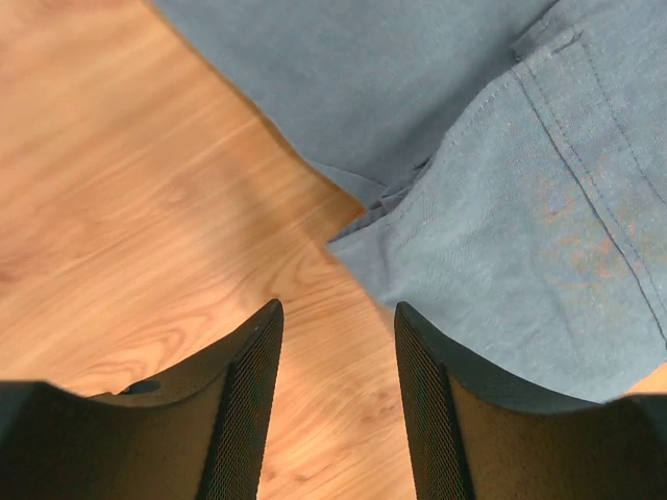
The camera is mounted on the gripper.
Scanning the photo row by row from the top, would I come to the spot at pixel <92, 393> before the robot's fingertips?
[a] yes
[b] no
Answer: [b] no
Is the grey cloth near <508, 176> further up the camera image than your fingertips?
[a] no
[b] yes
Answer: [b] yes
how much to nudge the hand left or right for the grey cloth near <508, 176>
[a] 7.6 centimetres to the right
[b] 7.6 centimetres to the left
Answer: [a] 7.6 centimetres to the right
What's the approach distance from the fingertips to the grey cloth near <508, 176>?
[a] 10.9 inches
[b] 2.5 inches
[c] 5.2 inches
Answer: [b] 2.5 inches
